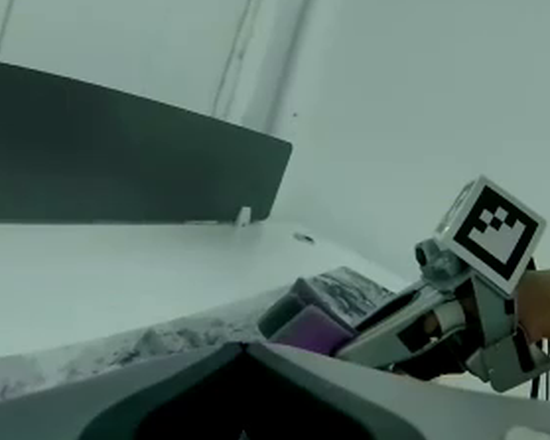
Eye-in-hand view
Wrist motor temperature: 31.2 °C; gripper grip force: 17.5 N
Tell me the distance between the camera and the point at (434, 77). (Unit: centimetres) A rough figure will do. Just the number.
78
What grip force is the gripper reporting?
The gripper is reporting a grip force of 17.5 N.
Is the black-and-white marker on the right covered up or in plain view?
The marker is in plain view.
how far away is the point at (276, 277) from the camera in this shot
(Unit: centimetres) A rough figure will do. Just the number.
58
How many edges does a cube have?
Twelve edges
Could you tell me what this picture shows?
A tilted, greenish view of a white surface with a dark panel behind it, a patterned grey item and a purple item near the front, and a gripper-like device with a black-and-white marker on the right.
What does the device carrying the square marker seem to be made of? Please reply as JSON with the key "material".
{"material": "plastic"}
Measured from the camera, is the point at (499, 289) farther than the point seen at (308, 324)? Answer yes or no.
No
